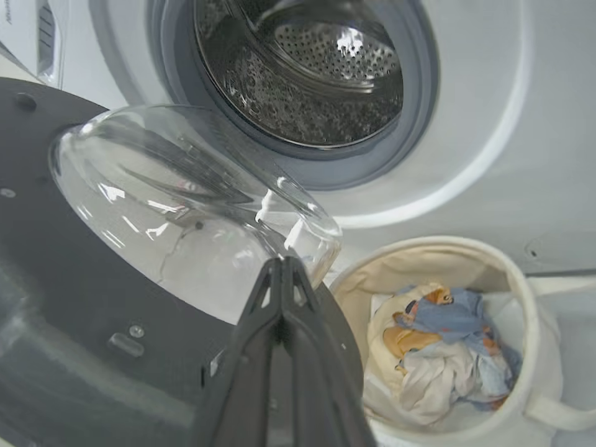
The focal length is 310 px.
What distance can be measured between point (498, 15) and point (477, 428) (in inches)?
14.06

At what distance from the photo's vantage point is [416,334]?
1.344 feet

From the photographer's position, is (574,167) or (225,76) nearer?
(574,167)

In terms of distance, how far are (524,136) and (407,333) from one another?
271mm

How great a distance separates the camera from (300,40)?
2.189 ft

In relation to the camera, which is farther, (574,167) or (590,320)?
(590,320)

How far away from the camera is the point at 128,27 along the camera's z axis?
1.118ft

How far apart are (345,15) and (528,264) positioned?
1.844 feet

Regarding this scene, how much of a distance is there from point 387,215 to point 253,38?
19.00 inches

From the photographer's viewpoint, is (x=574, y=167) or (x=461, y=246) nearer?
(x=574, y=167)

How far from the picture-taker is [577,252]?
42.6 centimetres

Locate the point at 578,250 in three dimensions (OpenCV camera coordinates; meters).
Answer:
(0.381, 0.037, 0.420)

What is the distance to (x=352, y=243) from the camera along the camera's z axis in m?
0.590

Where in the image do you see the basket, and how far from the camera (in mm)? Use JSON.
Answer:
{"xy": [546, 348], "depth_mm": 319}

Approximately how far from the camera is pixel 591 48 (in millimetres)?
220

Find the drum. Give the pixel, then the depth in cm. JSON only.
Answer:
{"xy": [309, 68], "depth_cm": 67.2}

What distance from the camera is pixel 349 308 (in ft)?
1.805

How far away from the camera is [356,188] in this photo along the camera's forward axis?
488 millimetres

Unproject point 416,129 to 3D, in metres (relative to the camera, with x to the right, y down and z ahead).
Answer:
(0.134, -0.108, 0.355)
